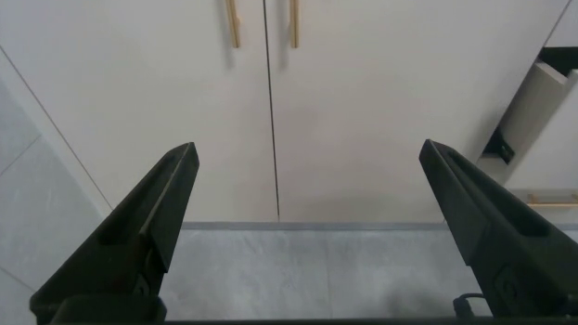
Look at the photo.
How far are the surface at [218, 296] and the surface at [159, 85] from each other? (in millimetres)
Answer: approx. 479 mm
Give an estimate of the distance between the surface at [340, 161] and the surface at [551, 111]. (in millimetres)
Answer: approx. 322 mm
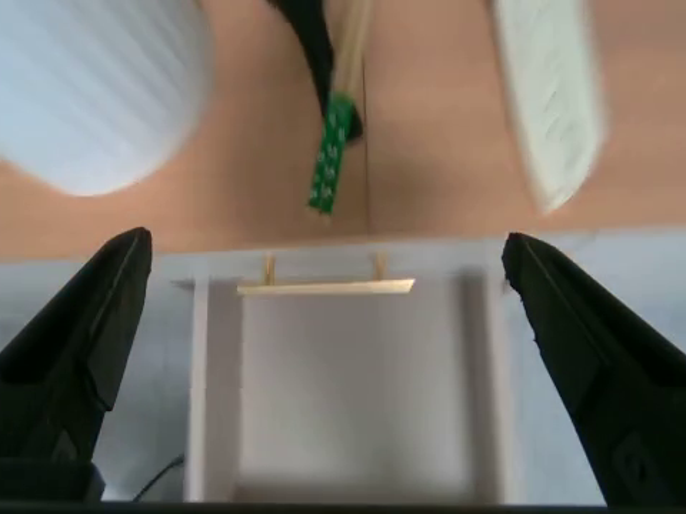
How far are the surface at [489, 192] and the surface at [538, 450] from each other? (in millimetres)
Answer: approx. 811 mm
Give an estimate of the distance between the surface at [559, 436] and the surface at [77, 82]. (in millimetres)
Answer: approx. 964 mm
